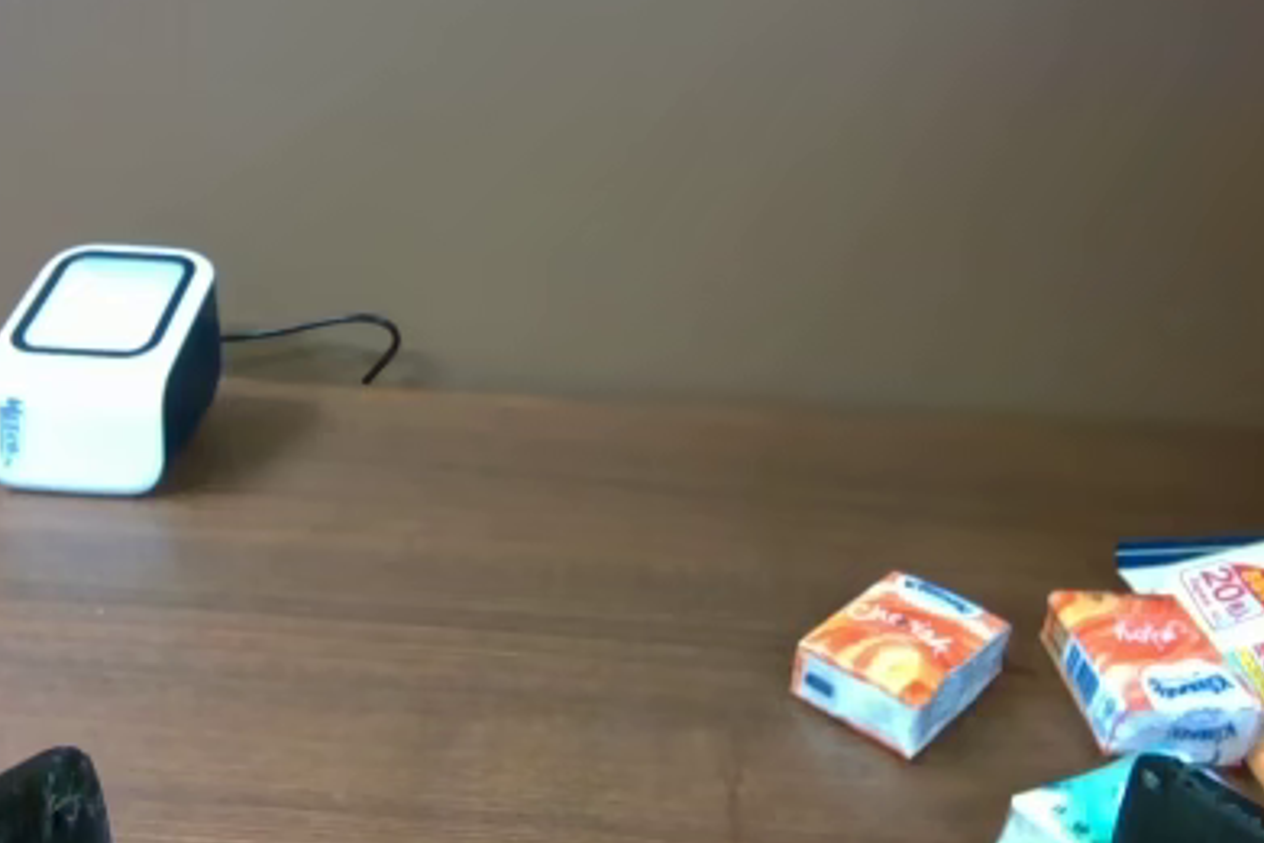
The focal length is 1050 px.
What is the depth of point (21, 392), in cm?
47.8
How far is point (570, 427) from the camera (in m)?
0.597
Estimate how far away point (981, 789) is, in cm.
36.0
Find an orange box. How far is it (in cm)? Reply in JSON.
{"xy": [897, 660], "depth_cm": 37.5}
